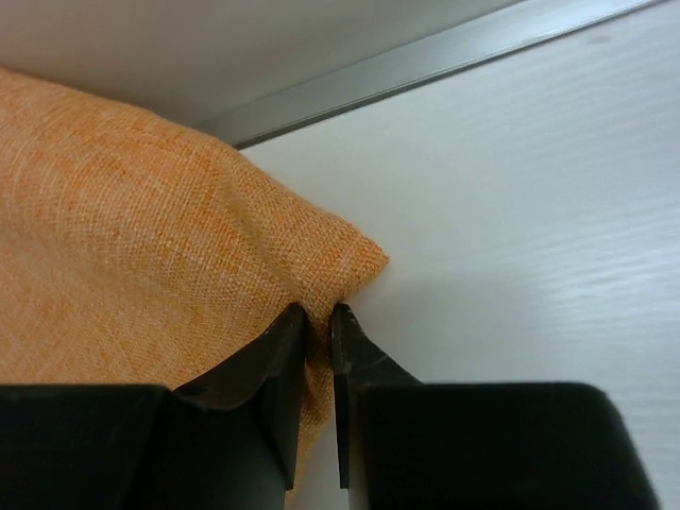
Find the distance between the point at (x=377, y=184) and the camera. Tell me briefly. 16.9 centimetres or so.
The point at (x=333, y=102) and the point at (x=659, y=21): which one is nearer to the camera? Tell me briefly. Going with the point at (x=659, y=21).
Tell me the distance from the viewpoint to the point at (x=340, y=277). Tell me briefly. About 14.5 centimetres from the camera.
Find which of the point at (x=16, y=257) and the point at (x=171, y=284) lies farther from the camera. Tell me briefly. The point at (x=16, y=257) is deeper.
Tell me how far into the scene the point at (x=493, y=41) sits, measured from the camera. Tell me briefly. I'd estimate 16.1 centimetres.
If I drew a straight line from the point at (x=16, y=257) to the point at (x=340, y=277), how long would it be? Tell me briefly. Close to 15.6 centimetres.
